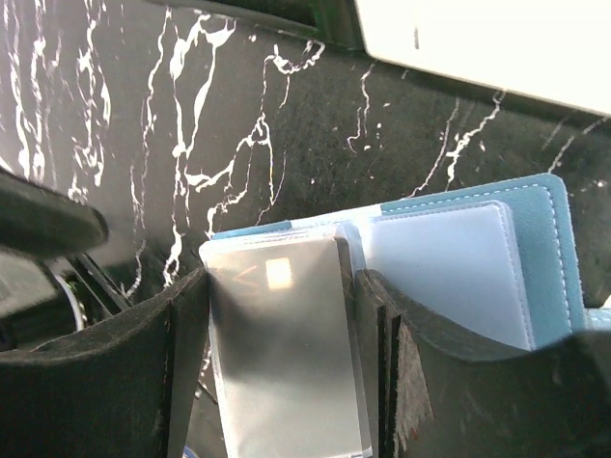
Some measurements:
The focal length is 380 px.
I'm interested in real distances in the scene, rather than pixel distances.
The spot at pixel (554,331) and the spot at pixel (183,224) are 19.1 centimeters apart.
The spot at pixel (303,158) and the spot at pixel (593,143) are 10.0 centimeters apart.
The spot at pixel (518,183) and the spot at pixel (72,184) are 33.5 centimeters apart.
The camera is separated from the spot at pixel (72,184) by 32.0 centimeters.
